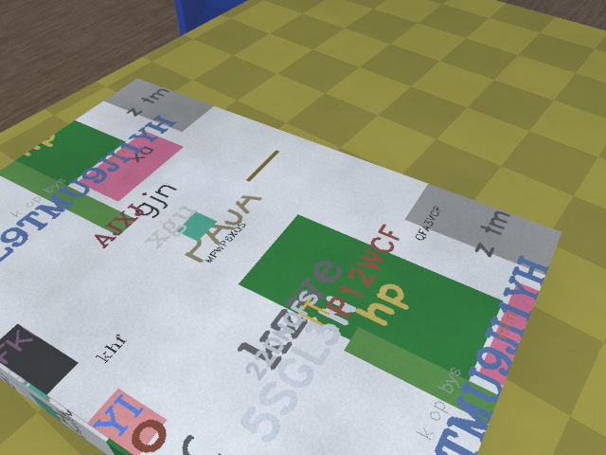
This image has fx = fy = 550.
> How far away does point (349, 178) sit from the point where this was shot? Measure in inches. Tell me briefly.
Close to 8.8in.
> How much distance separates the camera from point (490, 202)? Measure in inches. Tell me briefly.
Close to 9.3in.
> Is point (454, 403) nearer to the camera than point (604, 73), or the other way round? Answer in a sentence.
Point (454, 403) sits closer.
> I want the one farther from the camera, point (435, 161) or point (408, 324). Answer in a sentence.
It would be point (435, 161).
> Distance of point (436, 268) from camera < 20in? Return a boolean.
True
